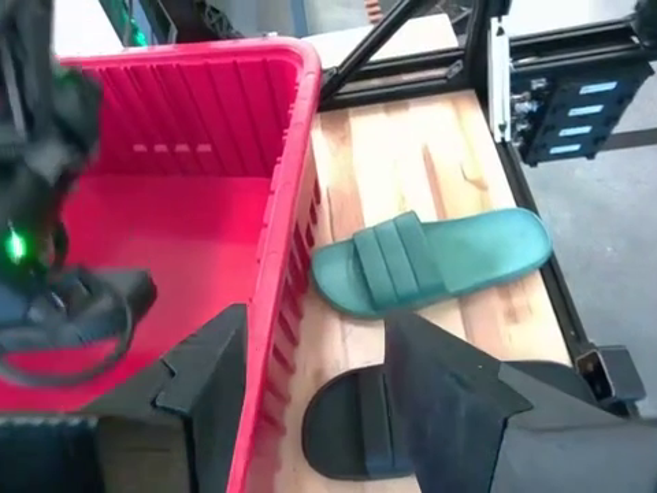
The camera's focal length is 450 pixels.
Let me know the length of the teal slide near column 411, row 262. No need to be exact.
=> I'd say 0.26 metres.
